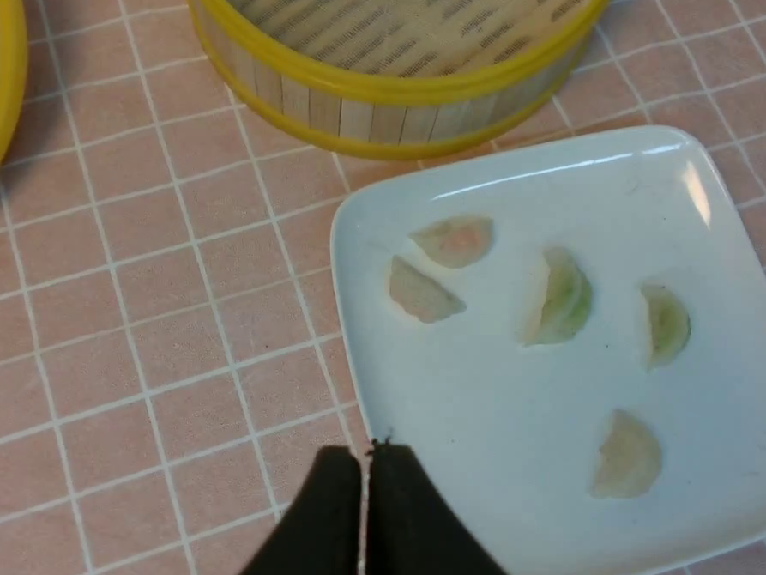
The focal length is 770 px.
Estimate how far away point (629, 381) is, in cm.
42.6
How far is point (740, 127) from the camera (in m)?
0.486
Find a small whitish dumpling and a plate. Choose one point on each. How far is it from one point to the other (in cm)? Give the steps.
Small whitish dumpling: pixel (455, 239), depth ≈ 44.3 cm
Plate: pixel (497, 406), depth ≈ 41.6 cm
Difference in the image plane ≈ 9.4 cm
Depth difference = 44.3 - 41.6 = 2.7 cm
Distance = √(difference in the image plane² + depth difference²) = √(9.4² + 2.7²) = 9.8 cm
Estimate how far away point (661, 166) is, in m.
0.460
